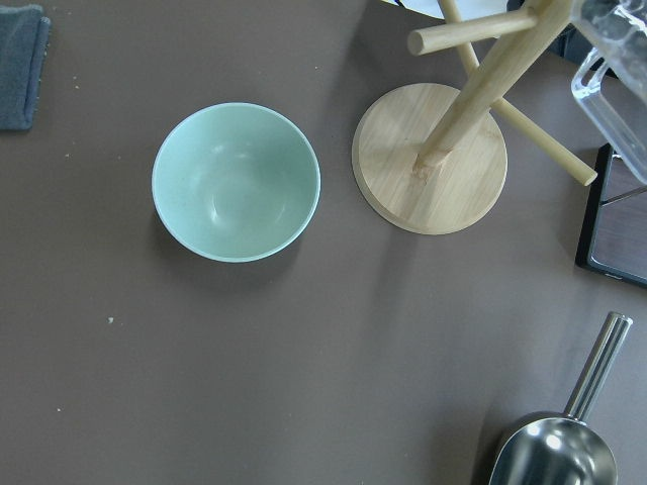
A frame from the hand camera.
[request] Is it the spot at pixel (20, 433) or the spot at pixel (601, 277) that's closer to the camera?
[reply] The spot at pixel (20, 433)
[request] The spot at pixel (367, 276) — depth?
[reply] 42.9 cm
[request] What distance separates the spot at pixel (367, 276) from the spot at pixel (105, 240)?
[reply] 23.7 cm
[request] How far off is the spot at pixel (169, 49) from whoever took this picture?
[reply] 45.4 cm
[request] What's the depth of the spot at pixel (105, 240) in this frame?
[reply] 41.6 cm
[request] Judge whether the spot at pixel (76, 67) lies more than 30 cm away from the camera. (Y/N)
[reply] Y
